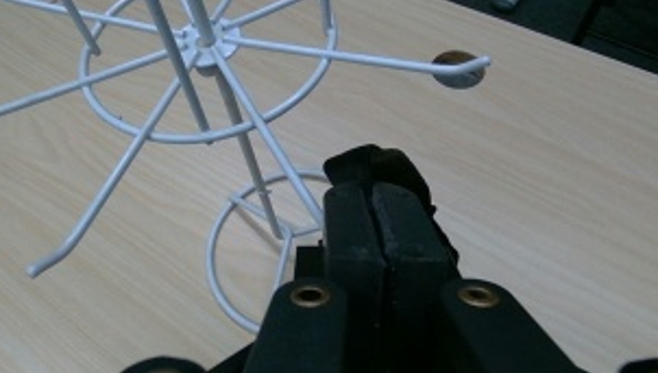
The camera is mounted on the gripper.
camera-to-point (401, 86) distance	443 mm
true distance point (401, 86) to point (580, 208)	184 mm
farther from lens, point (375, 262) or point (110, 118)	point (110, 118)
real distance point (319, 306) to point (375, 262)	14 mm
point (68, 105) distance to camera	457 mm
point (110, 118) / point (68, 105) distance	343 mm
